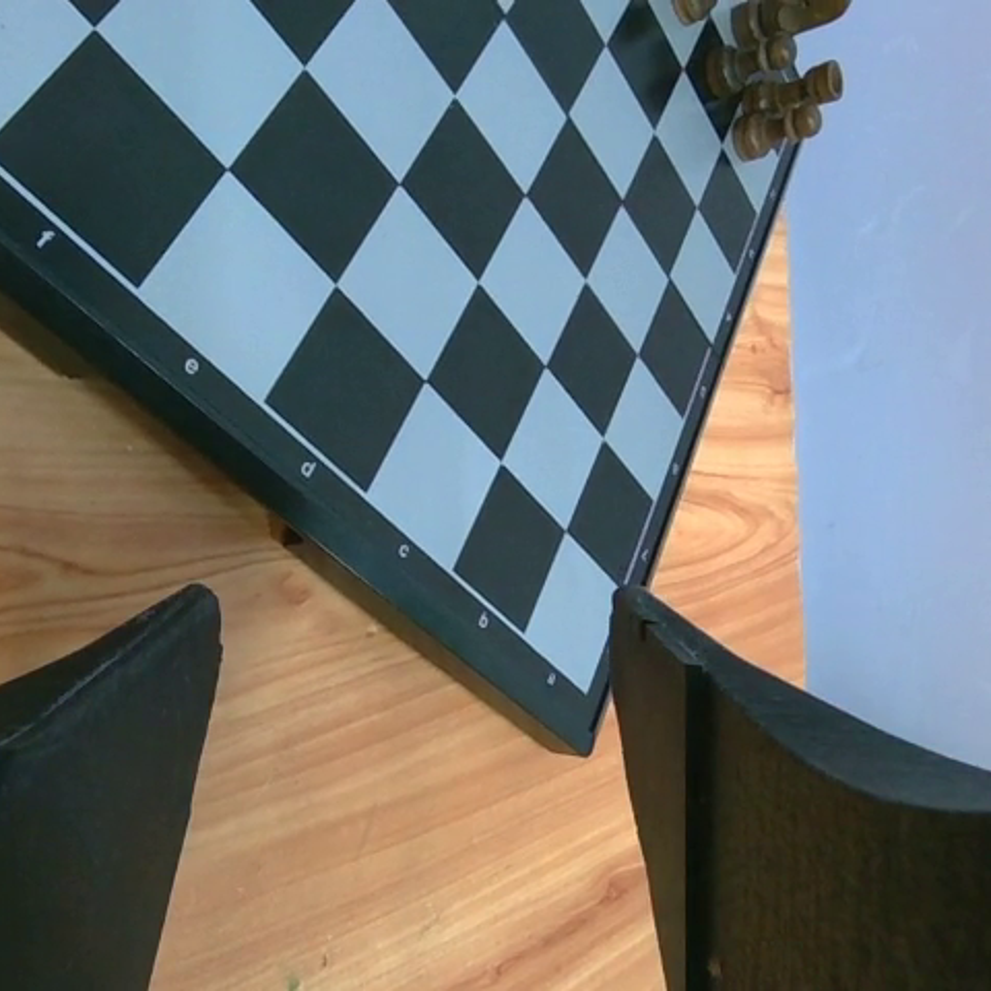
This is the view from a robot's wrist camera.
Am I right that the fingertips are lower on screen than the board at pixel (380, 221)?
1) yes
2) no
1
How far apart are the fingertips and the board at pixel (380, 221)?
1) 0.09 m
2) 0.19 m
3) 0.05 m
1
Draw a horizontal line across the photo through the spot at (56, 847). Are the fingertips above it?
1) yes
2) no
1
